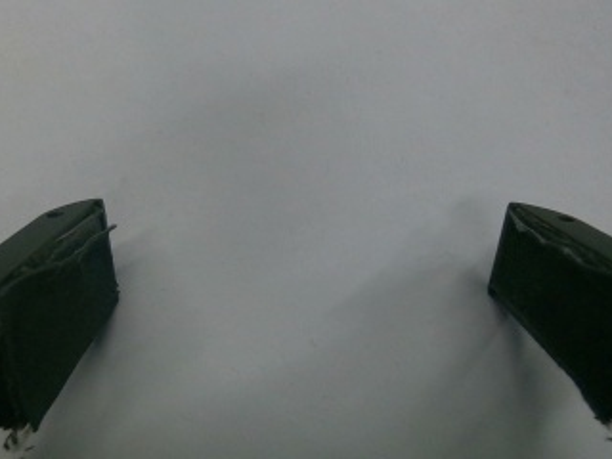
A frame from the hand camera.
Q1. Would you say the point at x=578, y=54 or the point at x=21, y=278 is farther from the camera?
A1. the point at x=578, y=54

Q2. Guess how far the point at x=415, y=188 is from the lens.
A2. 111 mm

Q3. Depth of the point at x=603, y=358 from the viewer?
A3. 68 mm

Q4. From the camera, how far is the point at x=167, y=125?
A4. 111 mm

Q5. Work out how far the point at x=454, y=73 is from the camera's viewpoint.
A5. 130 mm

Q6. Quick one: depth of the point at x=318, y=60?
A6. 127 mm

